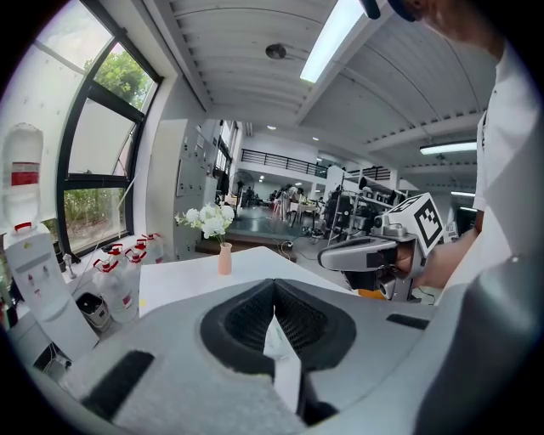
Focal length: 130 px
Operator: Between the surface at (x=352, y=118) and the surface at (x=243, y=178), what's closest to the camera?
Robot: surface at (x=352, y=118)
Operator: Between the surface at (x=168, y=149) and the surface at (x=288, y=251), what's closest to the camera?
Robot: surface at (x=168, y=149)
Operator: Between the surface at (x=316, y=172) and the surface at (x=337, y=108), what's closest to the camera?
Robot: surface at (x=337, y=108)
